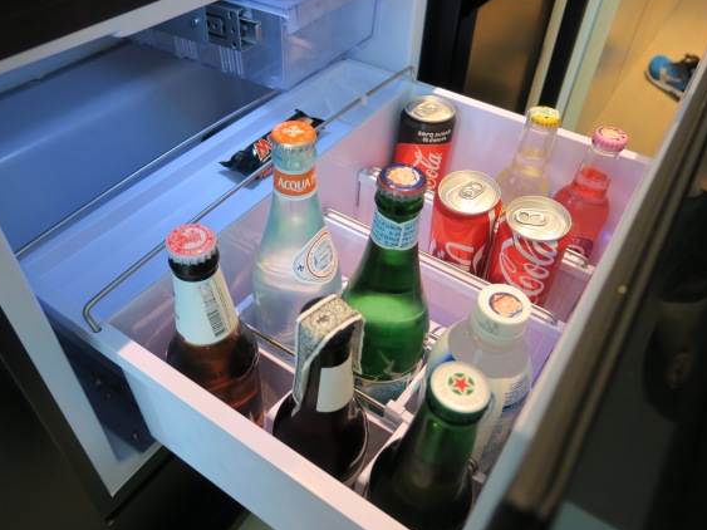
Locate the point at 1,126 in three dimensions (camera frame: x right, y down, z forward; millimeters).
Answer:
(-488, -193, 786)

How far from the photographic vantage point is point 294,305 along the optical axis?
2.01 ft

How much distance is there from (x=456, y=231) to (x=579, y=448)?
1.54ft

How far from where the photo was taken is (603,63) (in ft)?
4.93

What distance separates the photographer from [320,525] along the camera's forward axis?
0.45 m

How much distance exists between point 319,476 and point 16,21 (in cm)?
35

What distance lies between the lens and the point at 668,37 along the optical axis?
104 inches

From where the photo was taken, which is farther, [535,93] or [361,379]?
[535,93]

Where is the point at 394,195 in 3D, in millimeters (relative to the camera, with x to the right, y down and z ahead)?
(34, -57, 473)

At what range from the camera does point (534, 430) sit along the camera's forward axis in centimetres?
22

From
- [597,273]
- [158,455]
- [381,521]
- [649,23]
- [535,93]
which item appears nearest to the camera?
[597,273]

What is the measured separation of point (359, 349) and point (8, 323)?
271 millimetres

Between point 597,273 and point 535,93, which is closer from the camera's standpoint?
point 597,273

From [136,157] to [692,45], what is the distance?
2.56 metres

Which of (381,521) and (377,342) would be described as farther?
(377,342)

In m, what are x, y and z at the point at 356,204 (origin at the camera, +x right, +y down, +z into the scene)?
(0.00, -0.09, 0.82)

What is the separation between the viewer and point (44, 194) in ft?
2.65

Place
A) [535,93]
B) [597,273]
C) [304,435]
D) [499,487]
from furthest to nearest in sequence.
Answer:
[535,93] > [304,435] > [597,273] > [499,487]

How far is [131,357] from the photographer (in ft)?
1.57

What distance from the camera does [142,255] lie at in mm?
569

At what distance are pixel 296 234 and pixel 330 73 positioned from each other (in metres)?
0.35

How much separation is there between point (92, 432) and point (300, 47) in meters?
0.52

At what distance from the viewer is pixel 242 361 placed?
572mm
